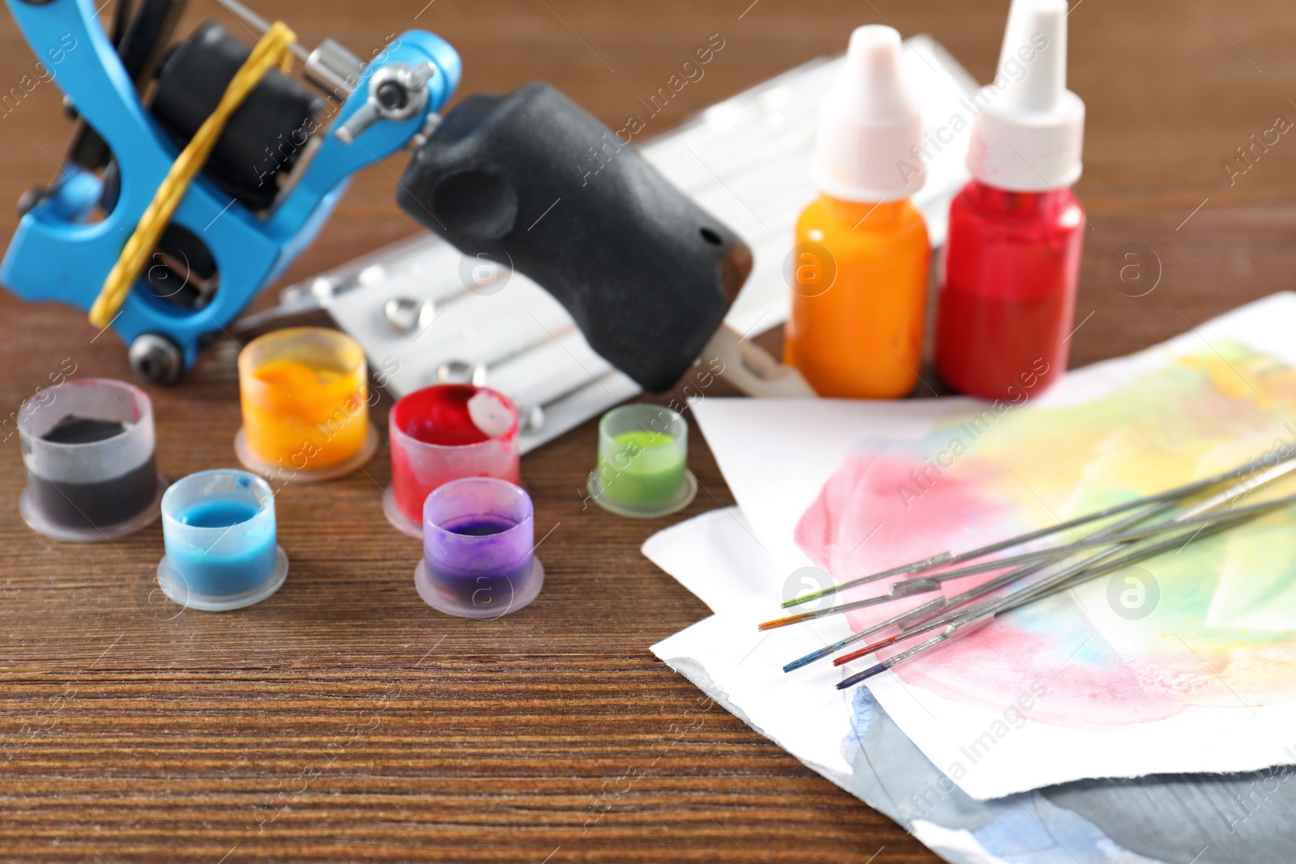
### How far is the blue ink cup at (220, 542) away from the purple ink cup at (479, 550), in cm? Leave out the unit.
3.4

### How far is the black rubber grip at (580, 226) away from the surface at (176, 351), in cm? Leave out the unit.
7.1

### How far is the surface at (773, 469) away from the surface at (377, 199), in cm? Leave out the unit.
11.4

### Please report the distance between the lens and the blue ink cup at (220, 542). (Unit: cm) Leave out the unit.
26.6

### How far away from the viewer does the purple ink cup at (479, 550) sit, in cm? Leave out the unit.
26.6

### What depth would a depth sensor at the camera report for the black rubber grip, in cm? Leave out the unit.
28.3

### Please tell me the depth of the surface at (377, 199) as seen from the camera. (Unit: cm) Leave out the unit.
37.1

